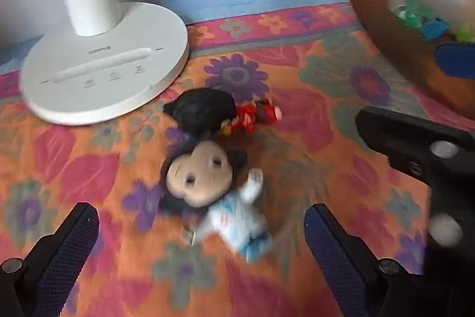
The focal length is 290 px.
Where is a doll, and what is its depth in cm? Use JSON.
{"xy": [198, 177], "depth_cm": 13.3}
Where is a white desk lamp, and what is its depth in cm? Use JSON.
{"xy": [117, 55], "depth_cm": 22.4}
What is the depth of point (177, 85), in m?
0.218
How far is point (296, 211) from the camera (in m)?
0.150
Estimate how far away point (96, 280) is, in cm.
13.1
